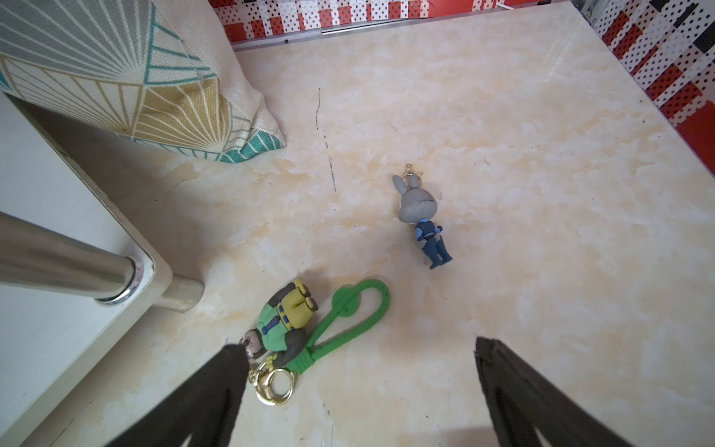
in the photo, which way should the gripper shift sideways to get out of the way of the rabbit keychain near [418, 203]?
Left
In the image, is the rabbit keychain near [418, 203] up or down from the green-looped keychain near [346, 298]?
Up
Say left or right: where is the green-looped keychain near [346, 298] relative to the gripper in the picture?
Left
